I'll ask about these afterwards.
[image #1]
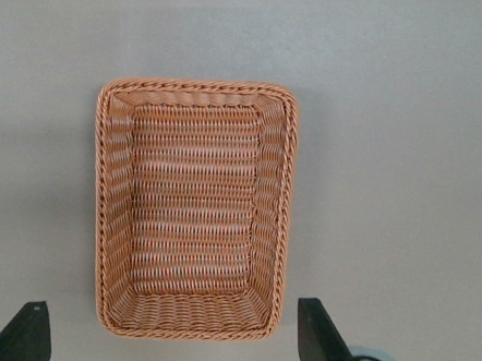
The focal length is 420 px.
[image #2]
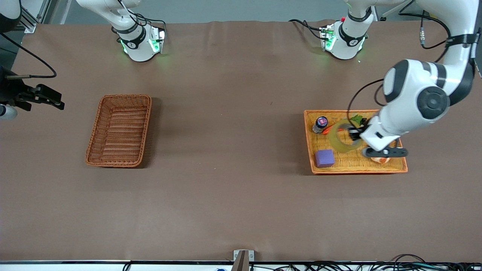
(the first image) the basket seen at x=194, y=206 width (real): 244 millimetres
